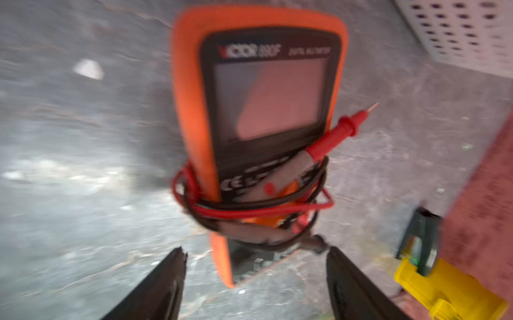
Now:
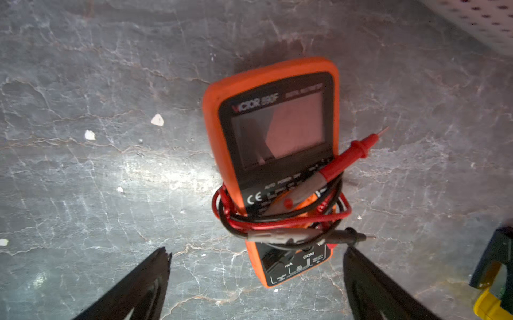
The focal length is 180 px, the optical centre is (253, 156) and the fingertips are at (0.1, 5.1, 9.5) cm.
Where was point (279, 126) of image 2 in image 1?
[273, 92]
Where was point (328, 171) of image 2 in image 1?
[316, 150]
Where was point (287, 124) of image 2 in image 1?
[283, 91]
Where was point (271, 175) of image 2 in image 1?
[254, 155]
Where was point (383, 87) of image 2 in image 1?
[355, 75]
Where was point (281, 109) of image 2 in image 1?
[280, 69]
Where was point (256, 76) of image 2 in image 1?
[257, 11]
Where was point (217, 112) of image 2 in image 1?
[197, 49]
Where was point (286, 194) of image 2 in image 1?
[268, 178]
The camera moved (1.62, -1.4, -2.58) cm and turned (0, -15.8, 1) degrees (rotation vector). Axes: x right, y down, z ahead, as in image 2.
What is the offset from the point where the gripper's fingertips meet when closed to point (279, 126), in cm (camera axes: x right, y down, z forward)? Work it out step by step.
Match in image 1: (273, 92)
Lens distortion: small
Without the rotation = (273, 92) rotated by (0, 15.8, -1) degrees = (325, 87)
Shift in x = 325 − 279 = 46 px
Pixels from centre = 325 − 253 = 72 px
Depth = (focal length × move right − pixels from centre × move ahead) / shift = (180 × 1.62 − 72 × (-2.58)) / 46 = (291.6 − (-185.76)) / 46 = 477.36 / 46 = 10.4 cm
Right of the camera = (x − centre x) × depth / focal length = (279 − 253) × 10.4 / 180 = 1.5 cm
Down from the camera = (y − centre y) × depth / focal length = (126 − 156) × 10.4 / 180 = -1.7 cm
From the fingertips = (right, down, depth) − fingertips = (1.5, -1.7, 10.4) − (0.1, 5.1, 9.5) = (1.4, -6.8, 0.9) cm
Is that point where the fingertips would close? no
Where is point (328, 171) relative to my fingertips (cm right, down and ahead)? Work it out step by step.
Match in image 1: (316, 150)
Lens distortion: small
Without the rotation = (316, 150) rotated by (0, 15.8, -1) degrees = (379, 147)
Shift in x = 379 − 328 = 51 px
Pixels from centre = 379 − 253 = 126 px
Depth = (focal length × move right − pixels from centre × move ahead) / shift = (180 × 1.62 − 126 × (-2.58)) / 51 = (291.6 − (-325.08)) / 51 = 616.68 / 51 = 12.1 cm
Right of the camera = (x − centre x) × depth / focal length = (328 − 253) × 12.1 / 180 = 5.0 cm
Down from the camera = (y − centre y) × depth / focal length = (171 − 156) × 12.1 / 180 = 1.0 cm
From the fingertips = (right, down, depth) − fingertips = (5.0, 1.0, 12.1) − (0.1, 5.1, 9.5) = (4.9, -4.1, 2.6) cm
Is that point where the fingertips would close? no
